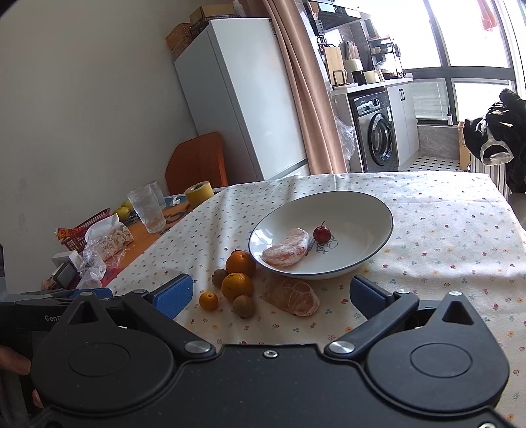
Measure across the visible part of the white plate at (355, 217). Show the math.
Real span ≈ 19.7 cm
Opposite edges: (250, 253), (393, 219)
Span in the image = √((393 − 250)² + (253 − 219)²) = 147 px
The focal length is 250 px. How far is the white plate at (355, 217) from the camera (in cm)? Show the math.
Depth = focal length × real span / span in the image = 250 × 19.7 / 147 = 33.5 cm
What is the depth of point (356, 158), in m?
1.608
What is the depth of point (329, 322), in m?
0.235
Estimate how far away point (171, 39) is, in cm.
110.8
